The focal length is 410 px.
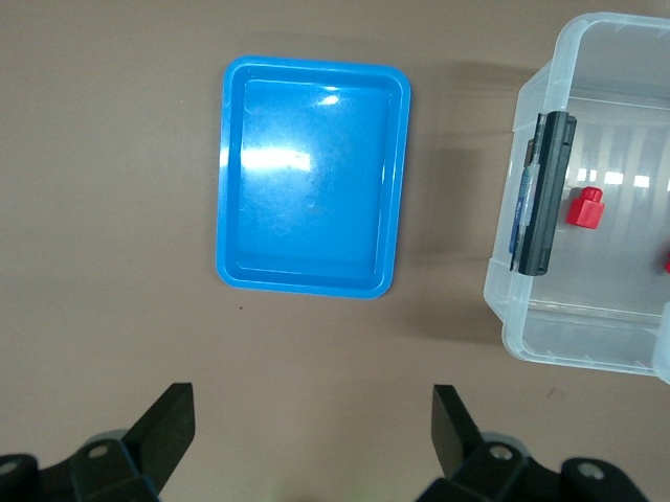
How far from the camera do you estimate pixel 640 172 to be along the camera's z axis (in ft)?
1.964

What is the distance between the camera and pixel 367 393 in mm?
665

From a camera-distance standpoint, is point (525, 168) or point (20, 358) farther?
point (20, 358)

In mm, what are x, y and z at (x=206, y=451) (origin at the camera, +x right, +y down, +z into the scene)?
(-224, 334, 687)

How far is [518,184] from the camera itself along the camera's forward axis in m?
0.575

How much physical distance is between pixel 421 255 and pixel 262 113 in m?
0.321

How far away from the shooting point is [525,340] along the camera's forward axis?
50.6cm

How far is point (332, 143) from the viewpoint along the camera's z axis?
23.77 inches

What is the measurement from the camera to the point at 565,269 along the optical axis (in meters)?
0.623

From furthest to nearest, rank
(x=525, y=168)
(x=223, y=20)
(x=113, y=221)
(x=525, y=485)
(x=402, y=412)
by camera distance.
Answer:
(x=402, y=412) → (x=113, y=221) → (x=223, y=20) → (x=525, y=168) → (x=525, y=485)

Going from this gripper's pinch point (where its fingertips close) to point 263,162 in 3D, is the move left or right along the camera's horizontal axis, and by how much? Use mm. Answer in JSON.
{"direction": "left", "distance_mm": 102}

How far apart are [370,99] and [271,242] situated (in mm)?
258

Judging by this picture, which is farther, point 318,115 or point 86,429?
point 86,429

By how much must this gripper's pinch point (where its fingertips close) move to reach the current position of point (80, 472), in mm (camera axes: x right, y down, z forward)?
(-53, -9, -65)

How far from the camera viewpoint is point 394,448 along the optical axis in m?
0.679

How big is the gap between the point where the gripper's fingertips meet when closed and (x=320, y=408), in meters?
0.542

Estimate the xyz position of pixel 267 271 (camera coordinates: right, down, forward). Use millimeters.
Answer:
(-111, 25, 635)

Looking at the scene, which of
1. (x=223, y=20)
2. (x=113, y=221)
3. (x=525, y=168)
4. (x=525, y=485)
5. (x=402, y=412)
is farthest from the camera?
(x=402, y=412)

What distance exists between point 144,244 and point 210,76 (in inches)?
10.78

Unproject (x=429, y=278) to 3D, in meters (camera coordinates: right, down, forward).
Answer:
(0.143, 0.036, 0.633)

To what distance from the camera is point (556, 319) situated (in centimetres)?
61.7

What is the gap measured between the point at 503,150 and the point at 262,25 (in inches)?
15.58

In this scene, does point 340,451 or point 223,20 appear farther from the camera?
point 340,451

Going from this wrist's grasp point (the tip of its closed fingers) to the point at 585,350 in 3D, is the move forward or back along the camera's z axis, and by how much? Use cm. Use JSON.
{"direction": "forward", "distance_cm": 33.6}

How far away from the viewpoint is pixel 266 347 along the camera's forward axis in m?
0.656

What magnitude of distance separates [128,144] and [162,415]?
59.2 centimetres

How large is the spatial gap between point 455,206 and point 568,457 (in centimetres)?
46.8
